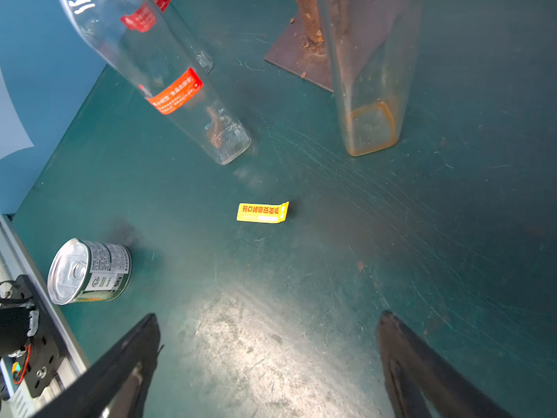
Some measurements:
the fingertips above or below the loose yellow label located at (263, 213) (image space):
Below
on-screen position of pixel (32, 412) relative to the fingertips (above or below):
Below
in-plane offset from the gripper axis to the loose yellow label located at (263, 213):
Left: 0.1 centimeters and down: 5.6 centimeters
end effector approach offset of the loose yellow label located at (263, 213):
18.7 centimeters
